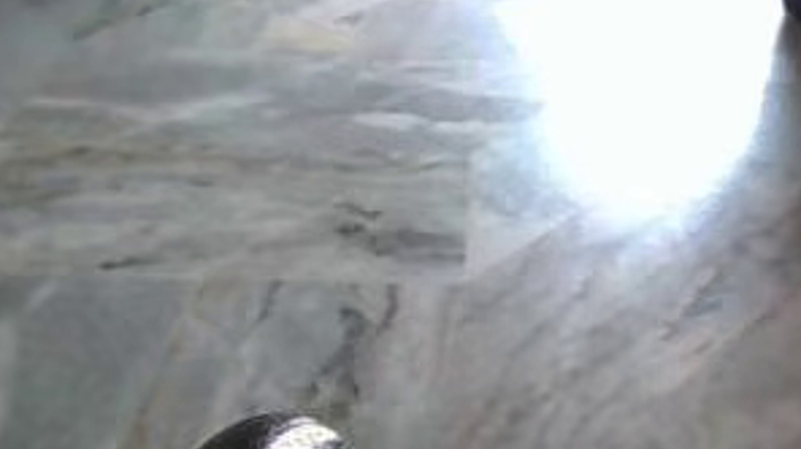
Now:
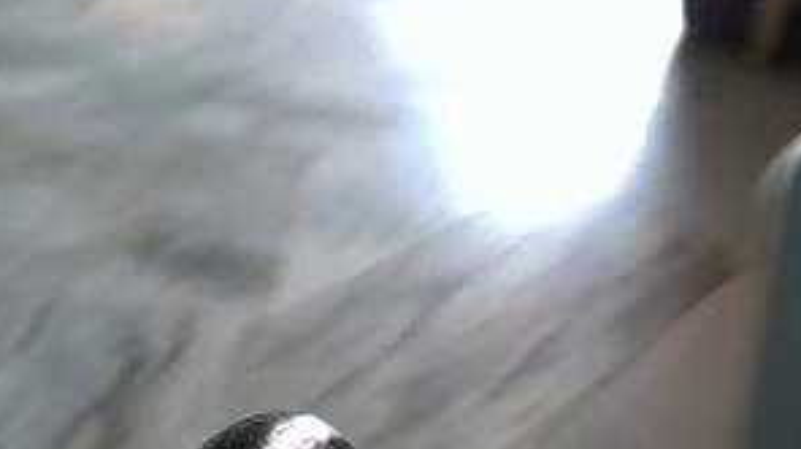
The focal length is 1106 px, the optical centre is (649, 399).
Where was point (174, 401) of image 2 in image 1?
[395, 358]
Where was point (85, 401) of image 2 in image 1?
[320, 362]
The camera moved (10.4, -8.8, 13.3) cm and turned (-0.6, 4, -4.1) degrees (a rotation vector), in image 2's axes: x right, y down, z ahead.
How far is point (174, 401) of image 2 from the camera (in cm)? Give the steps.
Same point in image 1: (395, 358)
Lens distortion: small
Without the rotation = (395, 358) rotated by (0.6, -4, 4.1) degrees = (316, 324)
Disparity in x = 316 − 174 = 142 px
Pixels from centre = 316 − 649 = -333 px
Depth = (focal length × move right − pixels from centre × move ahead) / disparity = (1106 × 10.4 − (-333) × 13.3) / 142 = (11502.4 − (-4428.9)) / 142 = 15931.3 / 142 = 112.2 cm
